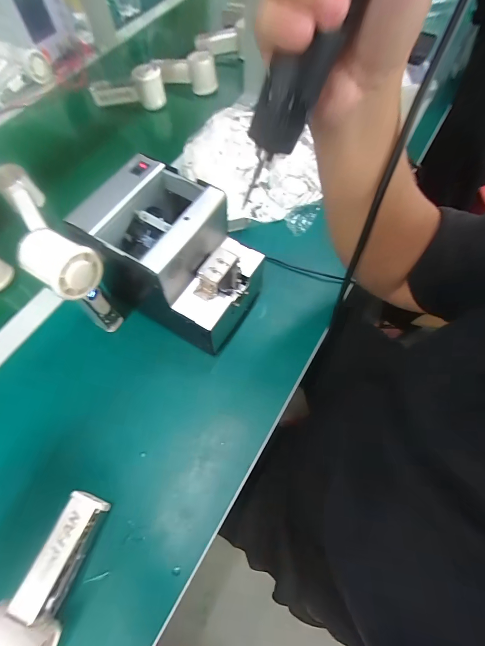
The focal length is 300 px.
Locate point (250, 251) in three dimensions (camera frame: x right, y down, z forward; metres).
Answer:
(0.008, -0.085, 0.373)

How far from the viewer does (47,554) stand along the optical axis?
10.40 inches

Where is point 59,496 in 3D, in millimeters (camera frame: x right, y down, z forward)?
(-206, 196, 311)

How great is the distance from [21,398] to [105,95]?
25.21 inches

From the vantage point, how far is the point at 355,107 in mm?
207

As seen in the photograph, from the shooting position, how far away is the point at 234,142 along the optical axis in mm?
509

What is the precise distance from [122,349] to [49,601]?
0.869 ft

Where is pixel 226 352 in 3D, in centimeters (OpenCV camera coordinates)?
(-2.5, 4.4, 41.1)

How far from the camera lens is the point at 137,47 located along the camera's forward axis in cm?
94.6

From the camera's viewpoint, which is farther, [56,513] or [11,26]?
[11,26]

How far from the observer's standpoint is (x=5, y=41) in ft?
2.284

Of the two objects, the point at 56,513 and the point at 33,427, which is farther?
the point at 33,427

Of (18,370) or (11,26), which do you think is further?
(11,26)

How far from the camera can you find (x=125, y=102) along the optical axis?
658 mm

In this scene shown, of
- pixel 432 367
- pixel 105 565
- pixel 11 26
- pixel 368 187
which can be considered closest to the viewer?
pixel 368 187

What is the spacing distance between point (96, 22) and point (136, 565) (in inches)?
43.80

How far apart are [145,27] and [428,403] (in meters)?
1.217

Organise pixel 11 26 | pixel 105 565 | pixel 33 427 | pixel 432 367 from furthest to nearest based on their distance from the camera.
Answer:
1. pixel 11 26
2. pixel 432 367
3. pixel 33 427
4. pixel 105 565

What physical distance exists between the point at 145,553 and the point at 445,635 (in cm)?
26.0

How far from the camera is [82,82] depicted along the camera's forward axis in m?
0.710

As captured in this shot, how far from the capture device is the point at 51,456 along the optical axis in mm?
328

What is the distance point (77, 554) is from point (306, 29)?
43.5 centimetres

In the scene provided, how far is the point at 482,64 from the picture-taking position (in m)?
0.506
